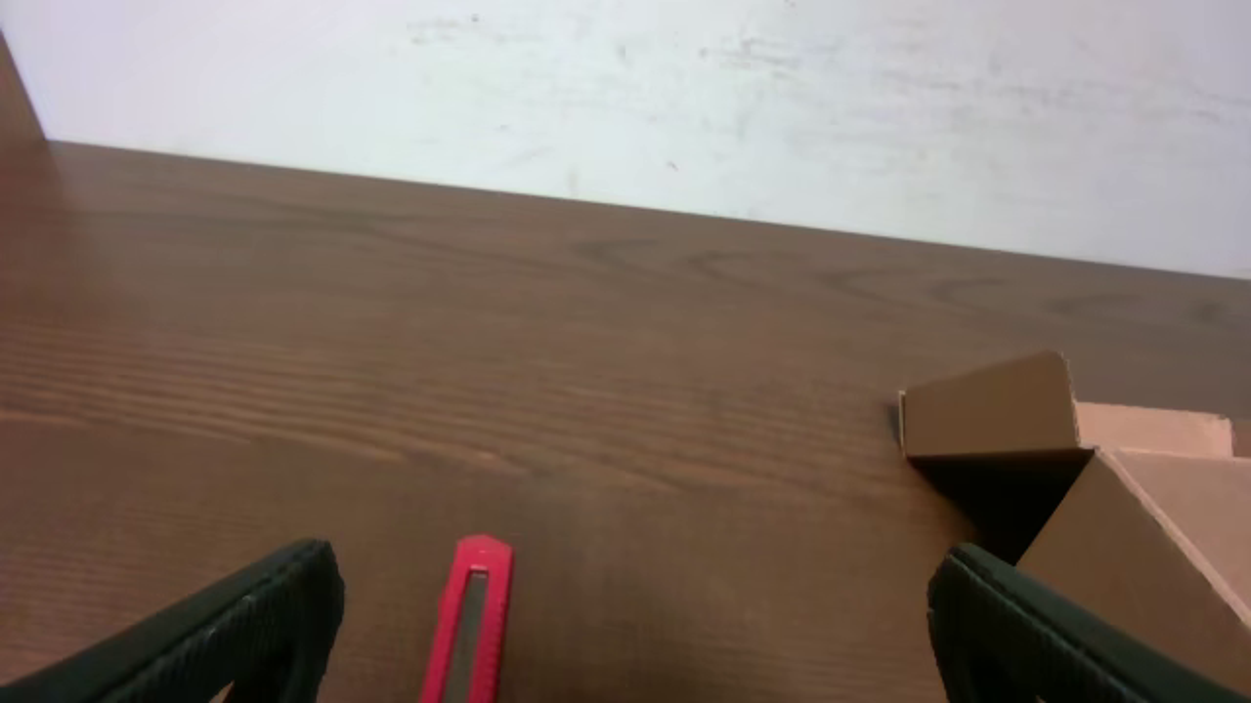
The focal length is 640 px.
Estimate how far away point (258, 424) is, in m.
0.321
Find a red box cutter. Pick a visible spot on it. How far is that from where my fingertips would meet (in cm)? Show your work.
Where the fingertips would meet: pixel (624, 577), depth ≈ 9.5 cm
Red box cutter: pixel (462, 670), depth ≈ 22.8 cm
Ahead = object depth − fingertip depth = 22.8 − 9.5 = 13.3 cm
Right of the fingertips ≈ -6.0 cm
Down from the fingertips ≈ 8.1 cm
Distance = √(ahead² + right² + down²) = √(13.3² + (-6.0)² + 8.1²) = 16.7 cm
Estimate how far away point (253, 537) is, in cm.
26.8
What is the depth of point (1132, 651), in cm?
6.4
